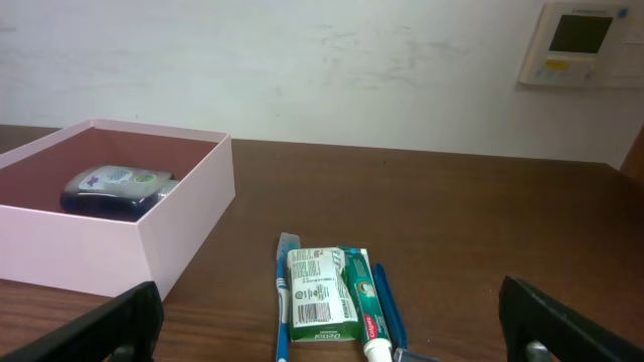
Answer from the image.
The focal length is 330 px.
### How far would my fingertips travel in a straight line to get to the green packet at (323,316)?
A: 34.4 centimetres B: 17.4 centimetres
B

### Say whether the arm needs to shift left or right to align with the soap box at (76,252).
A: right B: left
B

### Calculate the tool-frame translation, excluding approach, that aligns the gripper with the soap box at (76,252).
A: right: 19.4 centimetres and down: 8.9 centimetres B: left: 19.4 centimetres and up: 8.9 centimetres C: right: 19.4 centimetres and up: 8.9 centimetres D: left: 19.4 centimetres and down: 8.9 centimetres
D

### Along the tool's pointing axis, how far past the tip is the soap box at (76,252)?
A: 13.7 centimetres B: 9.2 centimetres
A

